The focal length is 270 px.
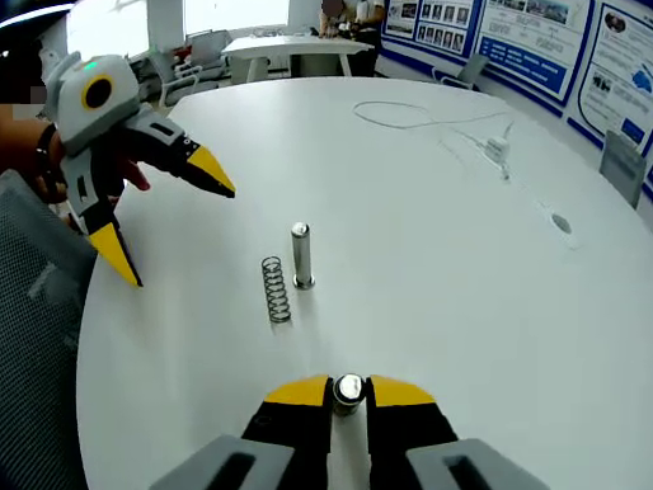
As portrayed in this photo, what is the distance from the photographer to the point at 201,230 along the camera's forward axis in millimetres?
246

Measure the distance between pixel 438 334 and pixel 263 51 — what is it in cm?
214.0

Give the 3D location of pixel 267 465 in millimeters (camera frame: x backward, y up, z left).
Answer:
(-45, -50, 15)

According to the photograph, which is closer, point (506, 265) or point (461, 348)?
point (461, 348)

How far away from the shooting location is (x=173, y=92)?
1.776 m

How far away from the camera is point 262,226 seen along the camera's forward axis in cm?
25.1

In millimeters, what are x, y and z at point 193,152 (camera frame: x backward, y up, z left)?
(-181, 71, 104)

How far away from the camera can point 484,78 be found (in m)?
1.894

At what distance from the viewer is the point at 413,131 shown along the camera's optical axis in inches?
16.71

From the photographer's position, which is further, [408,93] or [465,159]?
[408,93]

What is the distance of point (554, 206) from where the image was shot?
12.22 inches

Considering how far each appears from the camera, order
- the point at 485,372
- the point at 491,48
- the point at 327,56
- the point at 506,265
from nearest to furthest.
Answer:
1. the point at 485,372
2. the point at 506,265
3. the point at 491,48
4. the point at 327,56

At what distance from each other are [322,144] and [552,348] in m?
0.378

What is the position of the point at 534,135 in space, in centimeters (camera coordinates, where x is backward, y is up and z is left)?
(-55.5, 32.9, -59.3)

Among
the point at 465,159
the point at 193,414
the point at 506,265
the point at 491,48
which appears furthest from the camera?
the point at 491,48

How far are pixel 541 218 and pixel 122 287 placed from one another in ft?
1.663

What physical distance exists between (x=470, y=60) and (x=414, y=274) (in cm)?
278.9

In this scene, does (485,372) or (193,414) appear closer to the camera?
(193,414)

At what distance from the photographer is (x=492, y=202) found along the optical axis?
298 millimetres

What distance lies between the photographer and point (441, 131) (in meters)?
0.442

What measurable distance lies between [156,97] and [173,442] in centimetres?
488.9

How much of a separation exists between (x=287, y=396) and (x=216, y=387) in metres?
0.100

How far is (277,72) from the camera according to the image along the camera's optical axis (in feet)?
12.053
